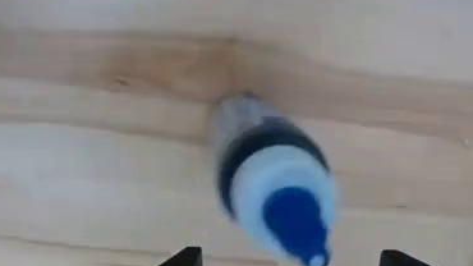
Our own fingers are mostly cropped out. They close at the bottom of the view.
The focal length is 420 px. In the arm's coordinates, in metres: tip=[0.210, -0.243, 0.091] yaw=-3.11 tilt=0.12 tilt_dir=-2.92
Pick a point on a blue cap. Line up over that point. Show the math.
Blue cap: pixel (278, 197)
Going straight down, the gripper lands at: (249, 161)
Error right in the image: about -0.003 m
Error up in the image: about 0.017 m (as if seen from straight overhead; perspective puts the point's pixel below the landing spot)
Image right, in the arm's axes = (cos(yaw), sin(yaw)) = (cos(-3.11), sin(-3.11)) = (-1.000, -0.032)
Image up, in the arm's axes = (-sin(yaw), cos(yaw)) = (0.032, -1.000)
Move = error right * image right + error up * image up = -0.003 * (-1.000, -0.032) + 0.017 * (0.032, -1.000) = (0.004, -0.017) m
Target = tip + move = (0.210, -0.243) + (0.004, -0.017) = (0.214, -0.260) m
Distance to move = sqrt(0.004^2 + (-0.017)^2) = 0.017 m
Lined up to begin with (within 0.02 m)? 0.017 < 0.02, so yes
